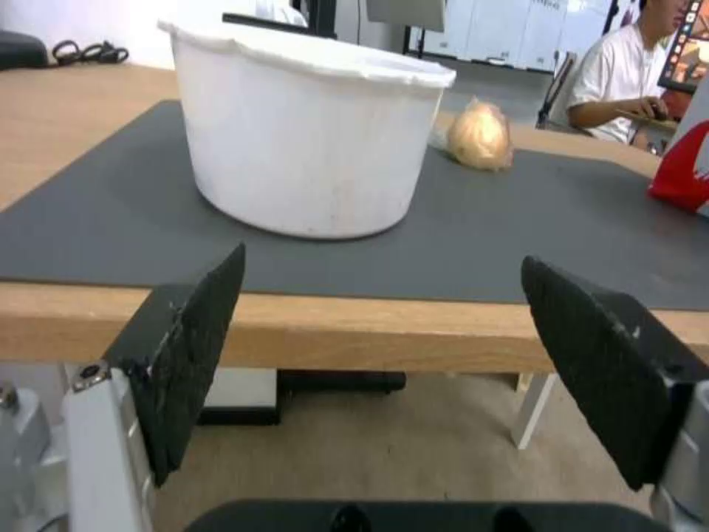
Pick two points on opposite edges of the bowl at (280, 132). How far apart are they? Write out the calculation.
Physical span ≈ 18.2 cm
Edge pixels: (183, 115), (423, 157)
Span in pixels = √((423 − 183)² + (157 − 115)²) = 244 px
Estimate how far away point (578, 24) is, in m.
2.90
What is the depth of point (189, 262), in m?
0.23
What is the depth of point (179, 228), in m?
0.26
